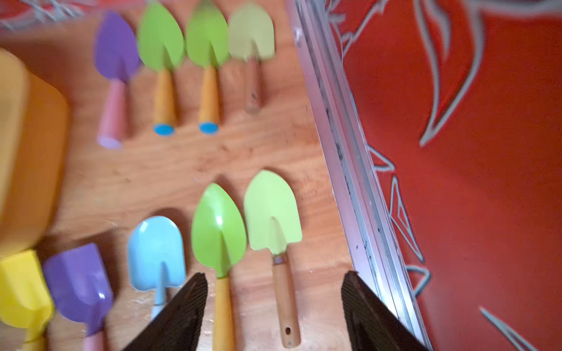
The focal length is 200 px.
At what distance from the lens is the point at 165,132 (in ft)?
0.888

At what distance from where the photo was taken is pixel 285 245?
26.5 centimetres

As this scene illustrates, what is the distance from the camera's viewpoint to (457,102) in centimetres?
16.5

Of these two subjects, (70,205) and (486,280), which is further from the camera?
(70,205)

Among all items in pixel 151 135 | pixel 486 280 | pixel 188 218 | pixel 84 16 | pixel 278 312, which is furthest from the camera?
pixel 84 16

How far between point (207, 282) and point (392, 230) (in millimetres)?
282

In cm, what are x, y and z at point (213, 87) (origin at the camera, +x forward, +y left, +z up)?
(28.5, 8.9, 11.3)

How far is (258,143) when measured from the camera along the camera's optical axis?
0.292 metres

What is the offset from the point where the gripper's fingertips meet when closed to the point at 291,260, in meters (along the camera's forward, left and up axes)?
(0.167, -0.022, -0.061)

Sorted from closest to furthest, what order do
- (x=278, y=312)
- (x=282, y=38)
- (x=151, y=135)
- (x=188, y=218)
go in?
(x=278, y=312)
(x=188, y=218)
(x=151, y=135)
(x=282, y=38)

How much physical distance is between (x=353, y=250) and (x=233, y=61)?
326 millimetres

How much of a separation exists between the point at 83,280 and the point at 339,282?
0.335 metres

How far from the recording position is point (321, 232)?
10.55 inches

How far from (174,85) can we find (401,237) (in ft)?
1.356

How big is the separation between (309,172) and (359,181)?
0.091 m

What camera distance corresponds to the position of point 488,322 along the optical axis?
0.185 meters

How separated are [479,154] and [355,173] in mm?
163

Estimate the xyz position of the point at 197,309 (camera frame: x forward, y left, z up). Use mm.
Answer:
(85, 33, -55)

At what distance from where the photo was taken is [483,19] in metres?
0.136

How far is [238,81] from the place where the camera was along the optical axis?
1.016 ft

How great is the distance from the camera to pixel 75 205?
0.923 feet

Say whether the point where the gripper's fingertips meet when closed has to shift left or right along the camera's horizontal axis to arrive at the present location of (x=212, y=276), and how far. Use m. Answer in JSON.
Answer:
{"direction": "left", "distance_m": 0.084}

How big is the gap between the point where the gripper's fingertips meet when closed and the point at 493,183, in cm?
18.4

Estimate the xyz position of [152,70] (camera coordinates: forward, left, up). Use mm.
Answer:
(316, 197, 152)

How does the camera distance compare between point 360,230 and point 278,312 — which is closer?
point 278,312

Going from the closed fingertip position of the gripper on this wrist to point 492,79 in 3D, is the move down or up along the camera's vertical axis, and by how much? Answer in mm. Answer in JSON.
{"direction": "up", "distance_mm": 110}

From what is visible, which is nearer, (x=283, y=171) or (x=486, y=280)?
(x=486, y=280)
